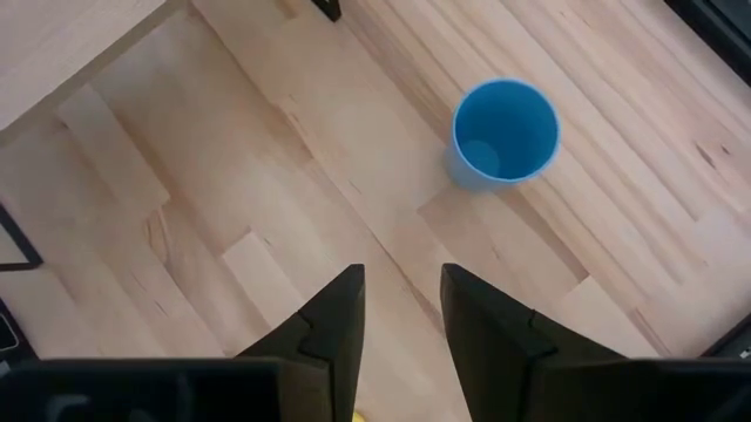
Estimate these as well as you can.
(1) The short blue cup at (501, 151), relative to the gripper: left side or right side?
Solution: Right.
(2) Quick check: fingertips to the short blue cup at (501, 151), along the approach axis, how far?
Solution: 27.2 centimeters.
